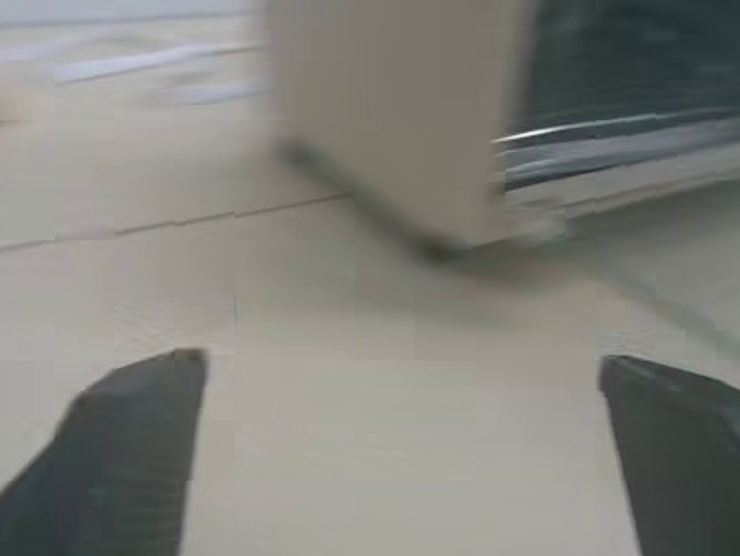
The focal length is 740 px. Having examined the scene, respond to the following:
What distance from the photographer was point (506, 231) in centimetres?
28.1

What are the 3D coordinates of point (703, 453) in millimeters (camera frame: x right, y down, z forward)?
(34, 18, 74)

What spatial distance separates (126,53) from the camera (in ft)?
1.715

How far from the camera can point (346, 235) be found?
0.319 meters

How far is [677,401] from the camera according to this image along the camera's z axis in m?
0.081

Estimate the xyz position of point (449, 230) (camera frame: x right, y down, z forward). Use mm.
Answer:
(30, -18, 284)

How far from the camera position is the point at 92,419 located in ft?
0.241

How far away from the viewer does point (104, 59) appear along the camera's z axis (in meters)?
0.512

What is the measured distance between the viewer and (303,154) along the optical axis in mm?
392

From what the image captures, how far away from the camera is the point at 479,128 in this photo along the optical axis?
0.844 ft

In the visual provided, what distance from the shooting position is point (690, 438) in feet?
0.253

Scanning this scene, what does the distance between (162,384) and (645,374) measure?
0.057 metres

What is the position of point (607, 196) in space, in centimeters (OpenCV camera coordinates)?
(9.4, -3.2, 29.9)
